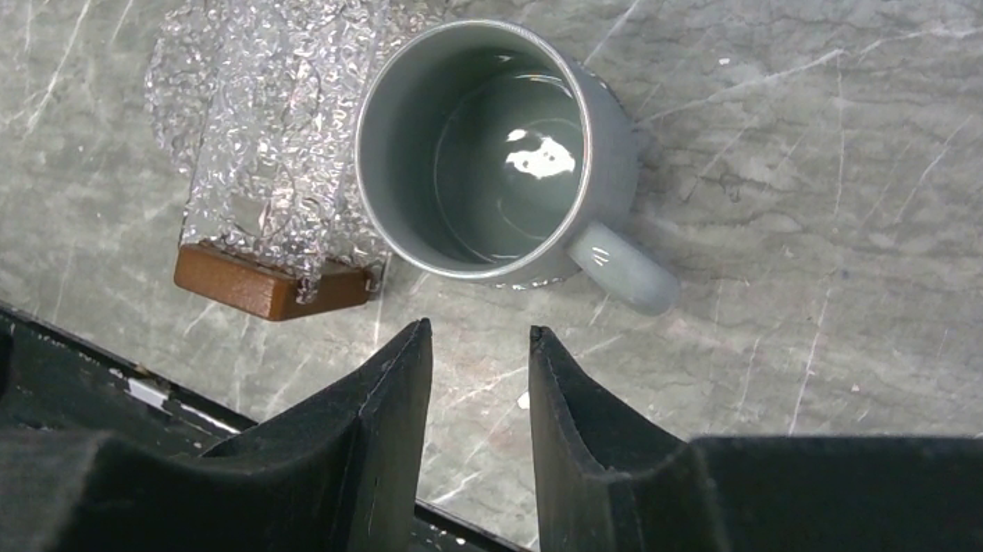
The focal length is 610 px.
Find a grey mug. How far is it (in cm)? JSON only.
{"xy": [499, 164], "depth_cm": 29.2}
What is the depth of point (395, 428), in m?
0.100
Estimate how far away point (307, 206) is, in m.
0.252
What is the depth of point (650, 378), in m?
0.282
